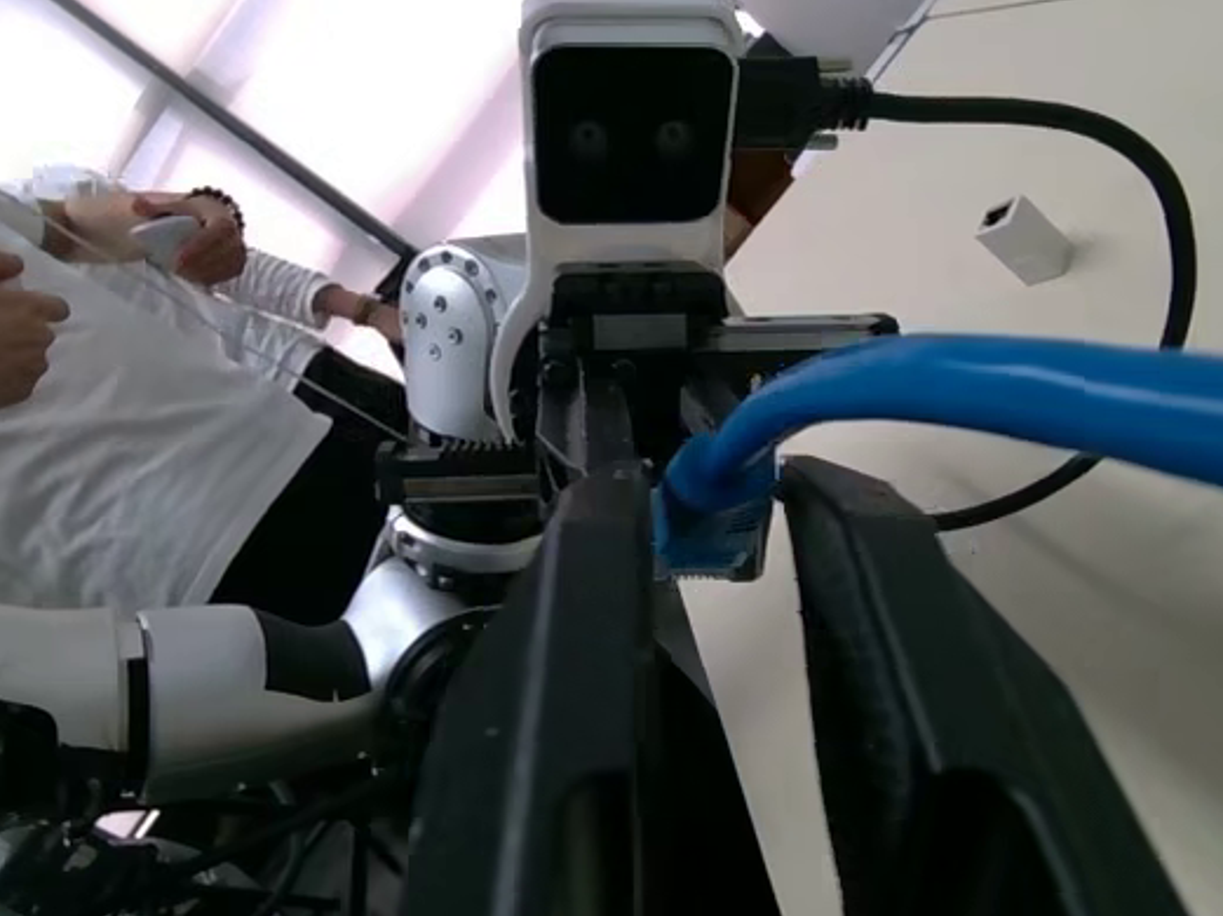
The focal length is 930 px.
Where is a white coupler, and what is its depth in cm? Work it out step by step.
Position in the image: (1026, 238)
Edges: (1004, 264), (1048, 218)
Size in the image = √((1048 − 1004)² + (264 − 218)²) = 64 px
Actual size ≈ 2.4 cm
Depth = focal length × actual size ÷ size in the image = 930 × 2.4 ÷ 64 = 34.9 cm
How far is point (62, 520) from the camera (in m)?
0.885
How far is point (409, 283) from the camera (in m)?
0.305
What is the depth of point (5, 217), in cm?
96.7
